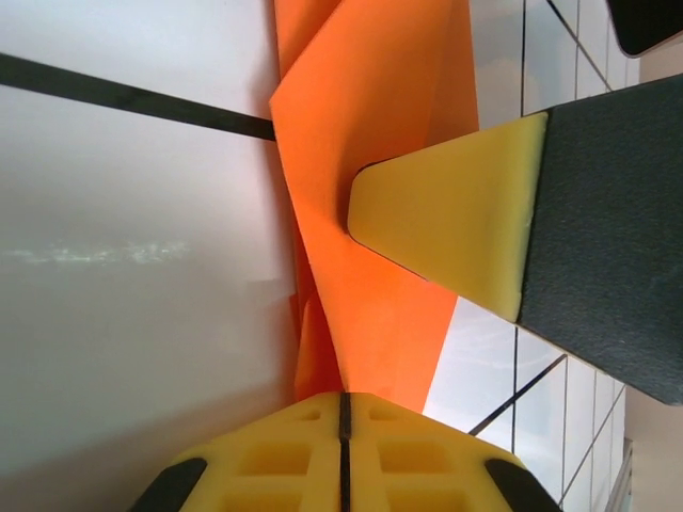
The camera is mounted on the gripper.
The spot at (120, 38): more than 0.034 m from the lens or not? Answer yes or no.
Yes
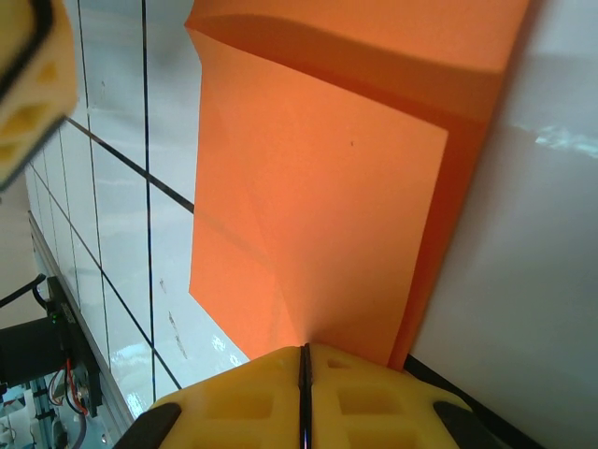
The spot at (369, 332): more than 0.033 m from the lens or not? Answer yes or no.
Yes
